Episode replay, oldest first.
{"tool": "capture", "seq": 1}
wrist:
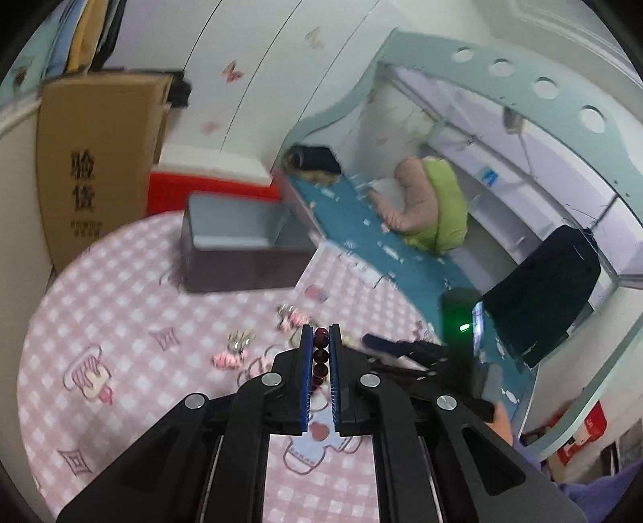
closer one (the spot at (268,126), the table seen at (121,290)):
the table seen at (121,290)
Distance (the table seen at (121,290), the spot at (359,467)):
29.6 centimeters
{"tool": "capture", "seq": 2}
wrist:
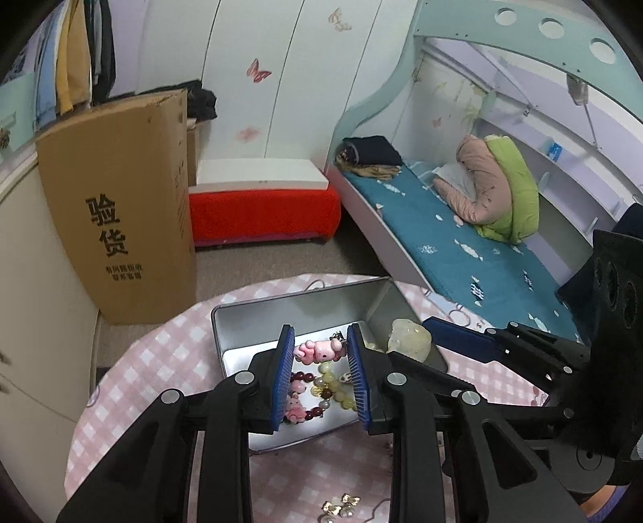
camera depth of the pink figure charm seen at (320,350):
12.6 centimeters
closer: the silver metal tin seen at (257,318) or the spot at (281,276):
the silver metal tin seen at (257,318)
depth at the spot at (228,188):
102.6 centimeters
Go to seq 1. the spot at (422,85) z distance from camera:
139.3 centimeters
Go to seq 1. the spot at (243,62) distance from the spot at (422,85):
129.0 centimeters
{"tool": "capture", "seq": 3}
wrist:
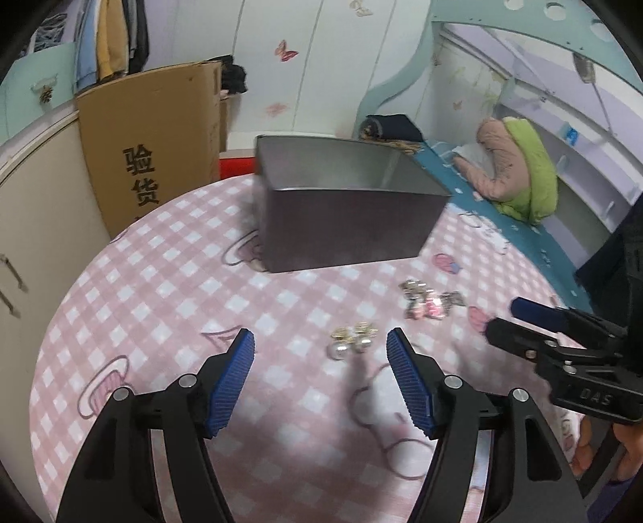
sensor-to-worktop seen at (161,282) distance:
15.1 centimeters
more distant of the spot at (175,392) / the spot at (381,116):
the spot at (381,116)
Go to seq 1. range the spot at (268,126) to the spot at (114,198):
105.7 centimeters
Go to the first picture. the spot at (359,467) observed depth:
18.2 centimeters
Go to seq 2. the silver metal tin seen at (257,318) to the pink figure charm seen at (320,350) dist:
6.5 centimeters
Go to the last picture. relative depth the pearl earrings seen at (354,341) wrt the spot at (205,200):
-6.9 centimeters
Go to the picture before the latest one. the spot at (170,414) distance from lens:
5.5 centimeters
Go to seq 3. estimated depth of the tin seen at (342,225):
16.1 centimeters
